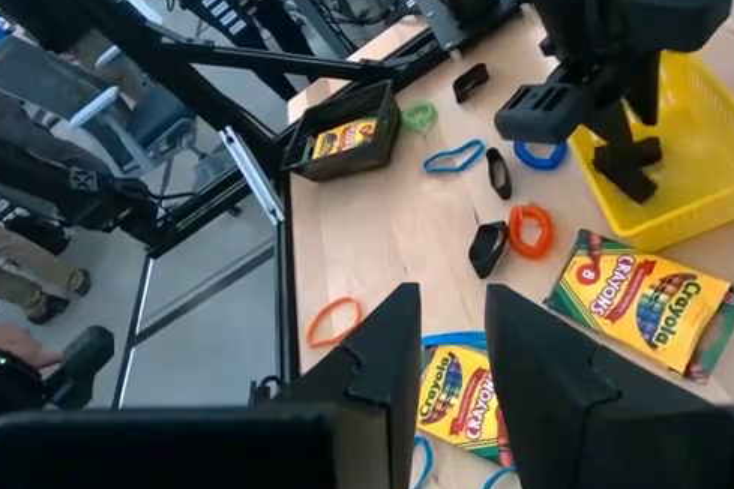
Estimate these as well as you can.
1. How far ahead of your fingertips is the yellow tray seen at [725, 162], counting only the way the gripper faces? (in mm) Answer in JSON.
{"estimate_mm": 271}
2. How much left-right adjustment before the fingers are lined up with the yellow tray seen at [725, 162]? (in mm) Answer in JSON. Positive means left.
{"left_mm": -231}
3. Fingertips: closer than 600 mm to the yellow crayon box seen at [646, 300]? Answer in JSON.
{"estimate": true}
